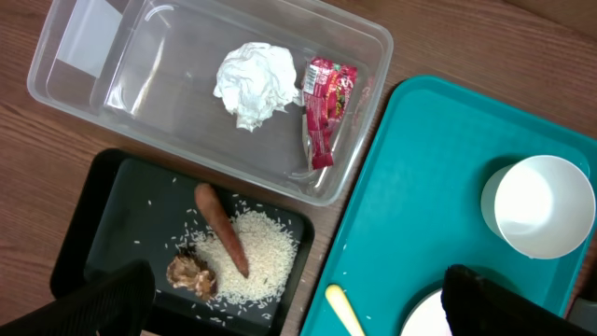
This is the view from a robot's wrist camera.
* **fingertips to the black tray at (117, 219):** 0.370 m
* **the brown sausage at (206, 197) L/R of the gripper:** left
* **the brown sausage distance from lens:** 0.359 m
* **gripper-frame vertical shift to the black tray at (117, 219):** down 0.154 m
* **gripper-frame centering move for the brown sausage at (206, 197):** left 0.111 m / down 0.116 m
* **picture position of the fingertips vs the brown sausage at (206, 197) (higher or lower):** lower
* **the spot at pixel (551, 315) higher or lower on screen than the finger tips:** lower
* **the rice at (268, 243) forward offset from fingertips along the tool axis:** 0.233 m
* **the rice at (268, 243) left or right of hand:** left
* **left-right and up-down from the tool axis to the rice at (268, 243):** left 0.040 m / down 0.181 m
